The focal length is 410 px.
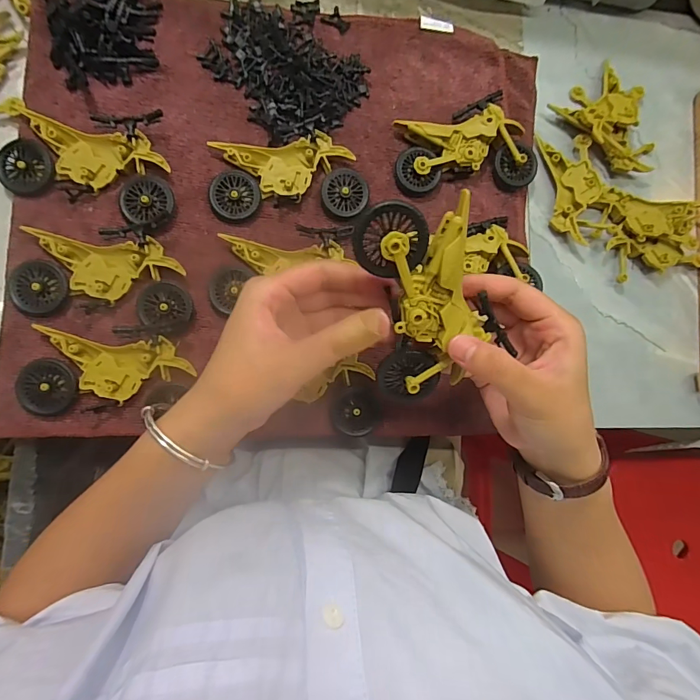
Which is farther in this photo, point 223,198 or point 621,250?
point 621,250

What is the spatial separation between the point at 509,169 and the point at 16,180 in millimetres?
372

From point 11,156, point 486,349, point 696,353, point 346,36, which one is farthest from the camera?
point 696,353

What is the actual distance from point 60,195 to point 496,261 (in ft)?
1.080

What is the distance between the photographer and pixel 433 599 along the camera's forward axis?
0.208 metres

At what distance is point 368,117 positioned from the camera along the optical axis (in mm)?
332

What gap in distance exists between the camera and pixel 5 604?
231 mm

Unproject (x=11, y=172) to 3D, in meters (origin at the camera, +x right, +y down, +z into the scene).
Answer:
(-0.235, -0.123, 0.282)

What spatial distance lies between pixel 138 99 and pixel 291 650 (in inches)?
14.44

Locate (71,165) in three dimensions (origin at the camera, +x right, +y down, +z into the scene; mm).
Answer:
(-198, -131, 288)

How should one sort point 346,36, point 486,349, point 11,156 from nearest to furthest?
point 486,349 < point 11,156 < point 346,36

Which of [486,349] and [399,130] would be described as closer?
[486,349]

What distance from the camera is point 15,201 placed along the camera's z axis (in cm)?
28.6

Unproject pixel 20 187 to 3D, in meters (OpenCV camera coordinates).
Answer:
(-0.231, -0.114, 0.284)

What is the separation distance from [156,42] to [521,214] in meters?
0.316

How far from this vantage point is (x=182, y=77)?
1.017 ft

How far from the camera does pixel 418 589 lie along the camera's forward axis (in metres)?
0.211

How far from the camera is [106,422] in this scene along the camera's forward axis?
285 millimetres

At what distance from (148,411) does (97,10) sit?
28.7 cm

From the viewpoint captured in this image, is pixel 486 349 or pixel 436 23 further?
pixel 436 23

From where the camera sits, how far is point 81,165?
288mm

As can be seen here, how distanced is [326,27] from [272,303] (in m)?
0.261

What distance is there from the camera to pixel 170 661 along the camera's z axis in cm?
15.5
